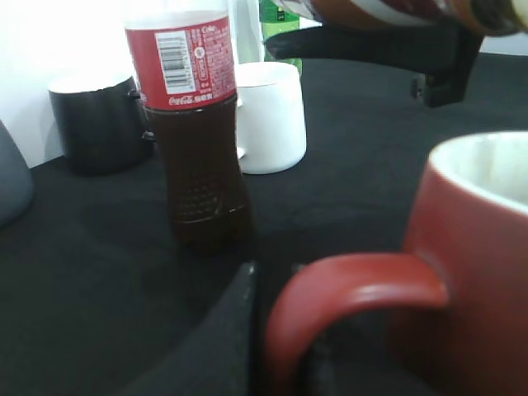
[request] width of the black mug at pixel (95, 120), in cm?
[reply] 7.7 cm
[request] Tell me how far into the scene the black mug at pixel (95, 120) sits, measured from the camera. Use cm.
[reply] 38.3 cm
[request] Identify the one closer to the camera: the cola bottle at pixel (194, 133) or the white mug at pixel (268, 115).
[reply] the cola bottle
